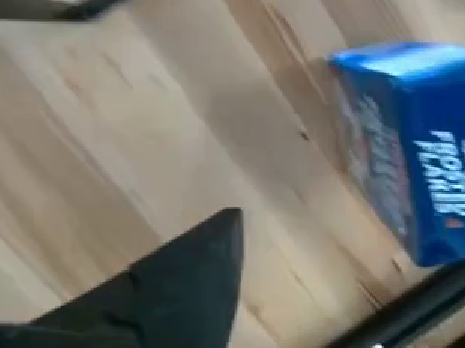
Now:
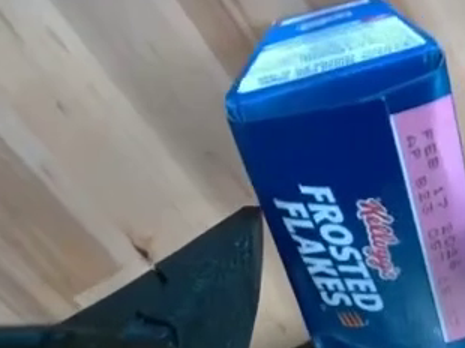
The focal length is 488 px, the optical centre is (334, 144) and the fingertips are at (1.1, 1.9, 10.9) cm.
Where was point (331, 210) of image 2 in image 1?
[449, 146]
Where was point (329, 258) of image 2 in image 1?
[444, 179]
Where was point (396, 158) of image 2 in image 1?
out of view
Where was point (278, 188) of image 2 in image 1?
[418, 132]
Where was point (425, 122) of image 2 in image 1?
out of view
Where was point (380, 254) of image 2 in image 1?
out of view
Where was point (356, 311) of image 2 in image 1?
[456, 216]
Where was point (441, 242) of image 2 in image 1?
out of view
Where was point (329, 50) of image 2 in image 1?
[432, 58]
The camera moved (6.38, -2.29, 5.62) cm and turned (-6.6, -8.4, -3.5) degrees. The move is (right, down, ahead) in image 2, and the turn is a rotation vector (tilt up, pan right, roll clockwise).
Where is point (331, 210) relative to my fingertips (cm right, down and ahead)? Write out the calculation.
In image 1: (449, 146)
Lens distortion: small
With the camera's turn undone = (449, 146) rotated by (6.6, 8.4, 3.5) degrees = (530, 98)
Disparity in x = 530 − 331 = 199 px
Pixels from centre = 530 − 334 = 196 px
Depth = (focal length × move right − pixels from centre × move ahead) ÷ disparity = (488 × 6.38 − 196 × 5.62) ÷ 199 = (3113.44 − 1101.52) ÷ 199 = 2011.92 ÷ 199 = 10.1 cm
Right of the camera = (x − centre x) × depth ÷ focal length = (331 − 334) × 10.1 ÷ 488 = -0.1 cm
Down from the camera = (y − centre y) × depth ÷ focal length = (210 − 144) × 10.1 ÷ 488 = 1.4 cm
Offset = (right, down, depth) − fingertips = (-0.1, 1.4, 10.1) − (1.1, 1.9, 10.9) = (-1.2, -0.5, -0.8) cm
If I closed now, would that point be between the fingertips? yes
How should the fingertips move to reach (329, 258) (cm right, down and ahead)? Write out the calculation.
In image 1: (444, 179)
Lens distortion: small
With the camera's turn undone = (444, 179) rotated by (6.6, 8.4, 3.5) degrees = (521, 132)
Disparity in x = 521 − 329 = 192 px
Pixels from centre = 521 − 334 = 187 px
Depth = (focal length × move right − pixels from centre × move ahead) ÷ disparity = (488 × 6.38 − 187 × 5.62) ÷ 192 = (3113.44 − 1050.94) ÷ 192 = 2062.5 ÷ 192 = 10.7 cm
Right of the camera = (x − centre x) × depth ÷ focal length = (329 − 334) × 10.7 ÷ 488 = -0.1 cm
Down from the camera = (y − centre y) × depth ÷ focal length = (258 − 144) × 10.7 ÷ 488 = 2.5 cm
Offset = (right, down, depth) − fingertips = (-0.1, 2.5, 10.7) − (1.1, 1.9, 10.9) = (-1.2, 0.6, -0.2) cm
If I closed now, would that point be between the fingertips? yes
